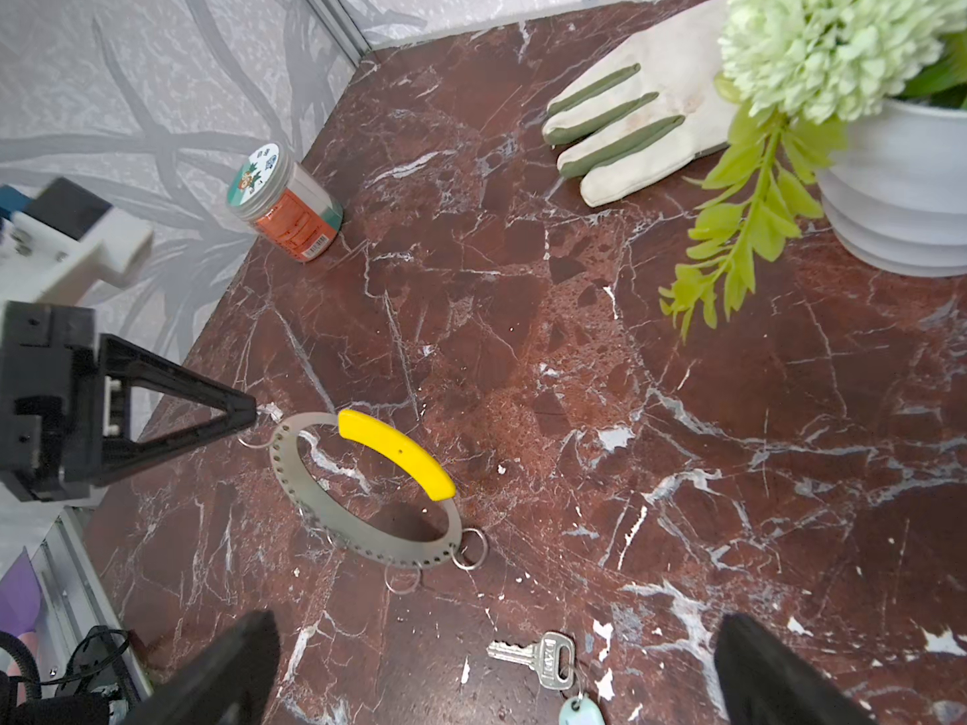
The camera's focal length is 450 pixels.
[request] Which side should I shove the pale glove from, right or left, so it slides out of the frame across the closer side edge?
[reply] left
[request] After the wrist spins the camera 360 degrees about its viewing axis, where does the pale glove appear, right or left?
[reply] right
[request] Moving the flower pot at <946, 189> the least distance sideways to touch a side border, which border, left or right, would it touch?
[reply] right
